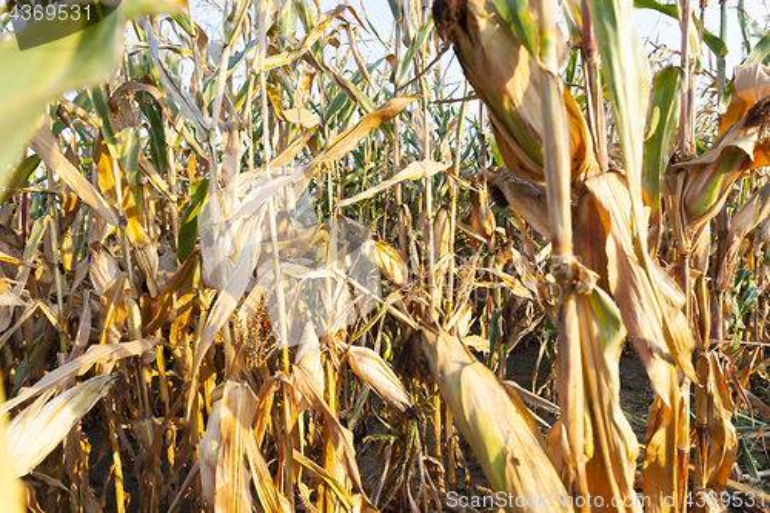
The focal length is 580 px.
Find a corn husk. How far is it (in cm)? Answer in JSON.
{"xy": [50, 422], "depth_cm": 99.2}
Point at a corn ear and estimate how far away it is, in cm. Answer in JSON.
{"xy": [492, 422], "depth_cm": 62.2}
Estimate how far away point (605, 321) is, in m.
0.624
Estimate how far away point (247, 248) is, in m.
1.007
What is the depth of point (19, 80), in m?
0.267
